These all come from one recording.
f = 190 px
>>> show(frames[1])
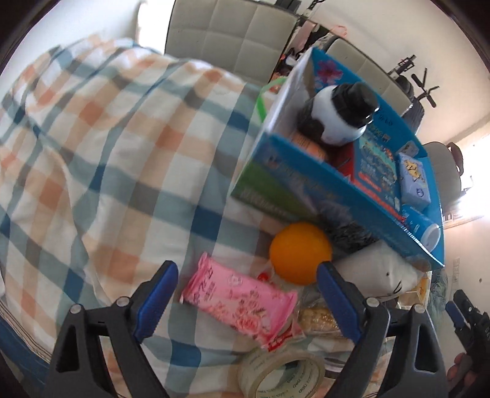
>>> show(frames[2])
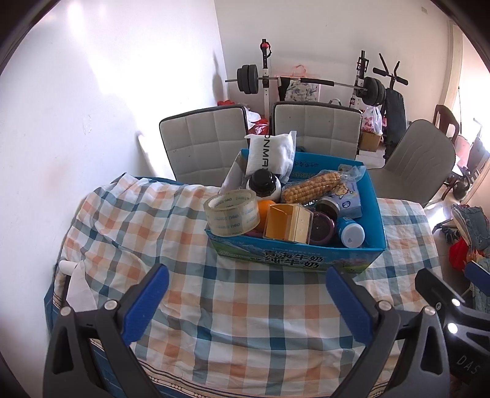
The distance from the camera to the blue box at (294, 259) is 0.345 meters.
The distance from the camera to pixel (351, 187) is 0.381 meters.
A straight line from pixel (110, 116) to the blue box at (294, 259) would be 0.851 meters long.
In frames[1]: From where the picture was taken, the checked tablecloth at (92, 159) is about 0.156 meters away.
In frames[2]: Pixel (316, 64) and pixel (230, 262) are 2.186 meters apart.
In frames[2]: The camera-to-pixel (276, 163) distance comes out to 0.410 meters.
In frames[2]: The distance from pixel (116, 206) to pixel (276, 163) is 0.503 meters.
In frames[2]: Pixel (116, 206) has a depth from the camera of 0.504 meters.
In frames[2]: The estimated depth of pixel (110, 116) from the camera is 0.568 meters.
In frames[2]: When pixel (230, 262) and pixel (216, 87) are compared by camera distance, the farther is pixel (216, 87).
